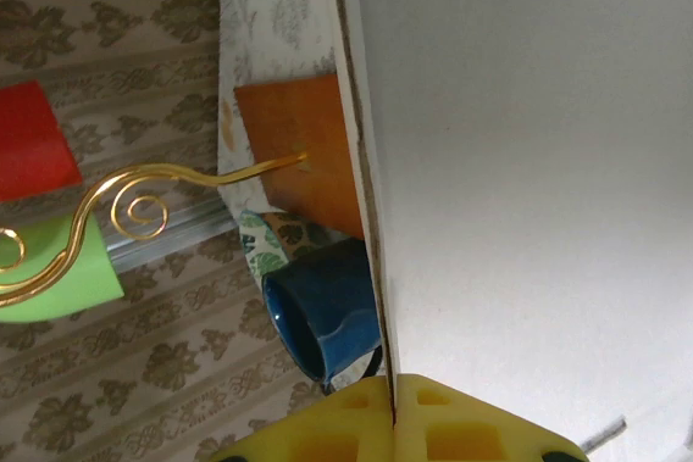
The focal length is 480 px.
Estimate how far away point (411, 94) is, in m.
0.088
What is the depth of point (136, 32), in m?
0.439
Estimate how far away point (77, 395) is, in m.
0.588
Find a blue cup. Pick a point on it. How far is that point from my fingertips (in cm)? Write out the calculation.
Where the fingertips would meet: at (393, 401), depth ≈ 9.3 cm
Blue cup: at (320, 302), depth ≈ 31.8 cm
Forward = object depth - fingertip depth = 31.8 - 9.3 = 22.5 cm
Right of the fingertips ≈ -4.6 cm
Down from the fingertips ≈ 2.0 cm
Total distance = √(forward² + right² + down²) = √(22.5² + (-4.6)² + 2.0²) = 23.1 cm
